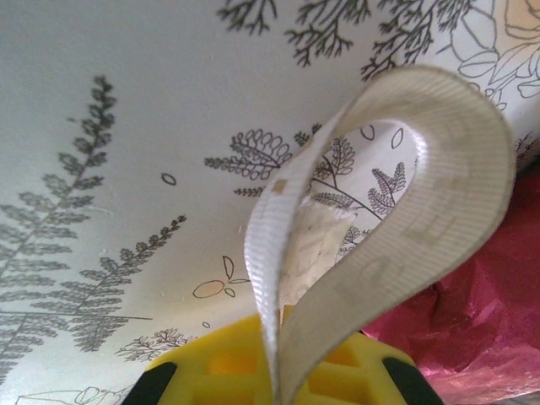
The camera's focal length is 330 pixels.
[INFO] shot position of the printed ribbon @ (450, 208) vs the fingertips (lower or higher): higher
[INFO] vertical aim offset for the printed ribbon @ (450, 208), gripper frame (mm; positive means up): 42
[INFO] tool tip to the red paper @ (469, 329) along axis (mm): 8
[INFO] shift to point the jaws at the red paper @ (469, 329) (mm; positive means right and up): 62, -12
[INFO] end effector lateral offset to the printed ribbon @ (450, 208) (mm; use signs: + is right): 34
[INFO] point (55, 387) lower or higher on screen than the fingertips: lower
